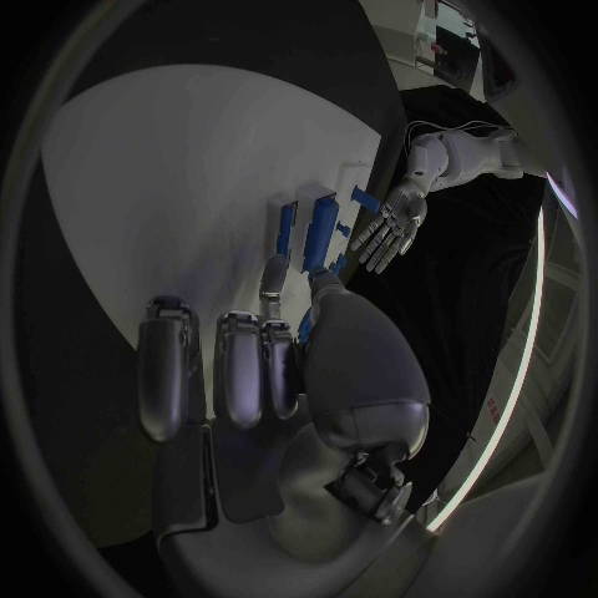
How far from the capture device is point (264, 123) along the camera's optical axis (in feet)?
0.257

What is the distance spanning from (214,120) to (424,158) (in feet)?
1.406

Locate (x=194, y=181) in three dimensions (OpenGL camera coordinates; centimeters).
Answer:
(-4.9, 4.6, -6.6)

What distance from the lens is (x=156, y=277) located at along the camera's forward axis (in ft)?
0.230

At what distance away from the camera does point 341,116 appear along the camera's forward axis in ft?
0.424

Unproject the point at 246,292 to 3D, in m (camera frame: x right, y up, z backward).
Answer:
(-0.042, 0.005, -0.143)

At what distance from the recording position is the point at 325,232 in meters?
0.150

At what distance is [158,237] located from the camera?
0.208ft

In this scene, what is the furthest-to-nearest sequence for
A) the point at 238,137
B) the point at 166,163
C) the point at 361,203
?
the point at 361,203, the point at 238,137, the point at 166,163

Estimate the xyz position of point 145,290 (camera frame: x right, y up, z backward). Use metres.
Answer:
(-0.078, 0.003, -0.067)

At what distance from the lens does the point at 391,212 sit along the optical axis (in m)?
0.319

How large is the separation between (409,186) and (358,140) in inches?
8.72

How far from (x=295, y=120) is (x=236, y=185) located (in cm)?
5.9

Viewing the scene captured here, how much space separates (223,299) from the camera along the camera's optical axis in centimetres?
12.3

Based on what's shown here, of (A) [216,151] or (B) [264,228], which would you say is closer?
(A) [216,151]

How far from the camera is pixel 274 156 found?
0.097m

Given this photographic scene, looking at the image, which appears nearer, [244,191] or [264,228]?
[244,191]

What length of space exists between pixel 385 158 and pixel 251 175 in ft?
1.418

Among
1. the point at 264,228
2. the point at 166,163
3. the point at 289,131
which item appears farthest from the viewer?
the point at 264,228

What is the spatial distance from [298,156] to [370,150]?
8.31 inches

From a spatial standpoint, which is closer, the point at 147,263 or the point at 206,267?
the point at 147,263

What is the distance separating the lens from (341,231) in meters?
0.236

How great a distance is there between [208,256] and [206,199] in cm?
2.8
